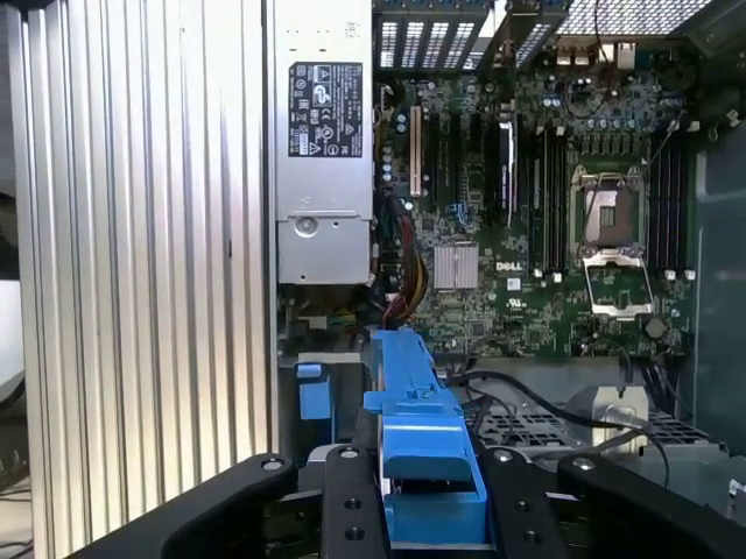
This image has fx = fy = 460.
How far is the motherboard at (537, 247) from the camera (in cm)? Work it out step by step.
Actual size ≈ 29.1 cm
Endpoints: (534, 71), (539, 355)
Size in the image = sqrt((539 - 534)^2 + (355 - 71)^2) = 284 px
Distance = focal length * actual size / size in the image = 460 * 29.1 / 284 = 47.1 cm
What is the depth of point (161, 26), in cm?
47.9
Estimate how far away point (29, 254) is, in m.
0.498
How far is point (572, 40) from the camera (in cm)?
42.8
